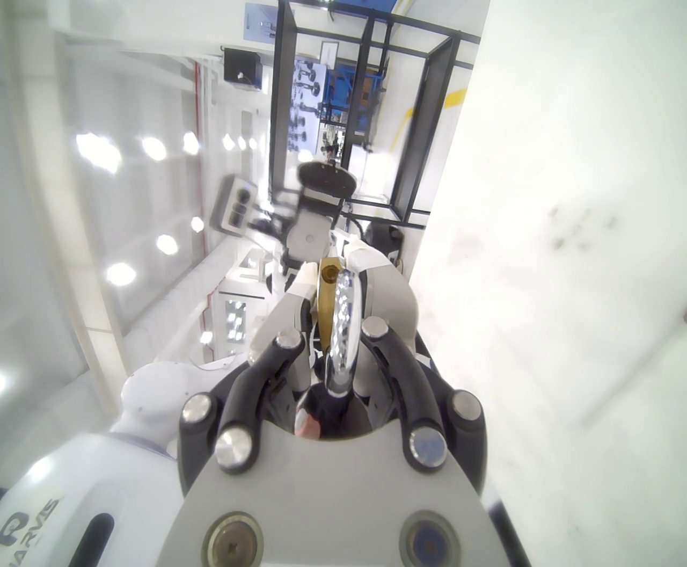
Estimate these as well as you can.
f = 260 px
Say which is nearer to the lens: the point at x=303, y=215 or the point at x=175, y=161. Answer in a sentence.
Weighing the point at x=303, y=215 against the point at x=175, y=161 for camera distance, the nearer is the point at x=303, y=215.
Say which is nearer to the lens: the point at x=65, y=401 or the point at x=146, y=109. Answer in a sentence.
Weighing the point at x=65, y=401 against the point at x=146, y=109 for camera distance, the nearer is the point at x=65, y=401.
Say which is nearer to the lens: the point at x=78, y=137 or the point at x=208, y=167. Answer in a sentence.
Weighing the point at x=78, y=137 against the point at x=208, y=167 for camera distance, the nearer is the point at x=78, y=137.
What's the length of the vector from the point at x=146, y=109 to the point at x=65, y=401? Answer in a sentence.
Measured point to point, the point at x=146, y=109 and the point at x=65, y=401 are 4.31 metres apart.
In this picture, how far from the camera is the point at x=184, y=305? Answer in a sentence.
The depth at the point at x=184, y=305 is 5.09 metres.
